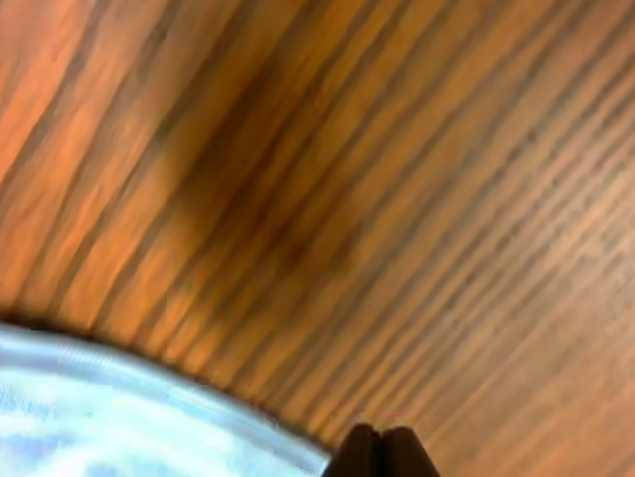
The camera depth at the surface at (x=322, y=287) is 0.117 m.
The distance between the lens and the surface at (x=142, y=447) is 0.142 m.
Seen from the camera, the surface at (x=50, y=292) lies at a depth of 0.122 m.
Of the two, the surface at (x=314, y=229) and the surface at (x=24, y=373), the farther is the surface at (x=24, y=373).
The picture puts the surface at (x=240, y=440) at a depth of 0.139 m.
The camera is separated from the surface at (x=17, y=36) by 0.099 m.
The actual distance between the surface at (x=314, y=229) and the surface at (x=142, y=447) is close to 0.076 m.
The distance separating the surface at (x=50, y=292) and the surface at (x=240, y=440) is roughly 0.056 m.
